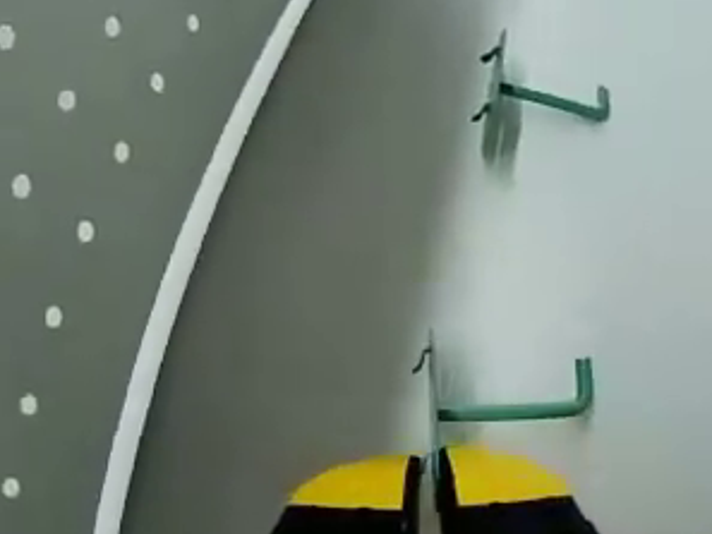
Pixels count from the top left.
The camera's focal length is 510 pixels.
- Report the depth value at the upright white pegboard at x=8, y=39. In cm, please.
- 9.1 cm
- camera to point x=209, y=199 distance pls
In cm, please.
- 18.0 cm
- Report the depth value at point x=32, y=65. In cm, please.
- 10.1 cm
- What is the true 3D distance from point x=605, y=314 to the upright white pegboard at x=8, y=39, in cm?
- 17.3 cm
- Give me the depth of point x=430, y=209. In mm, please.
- 158 mm
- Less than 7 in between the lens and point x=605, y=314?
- Yep
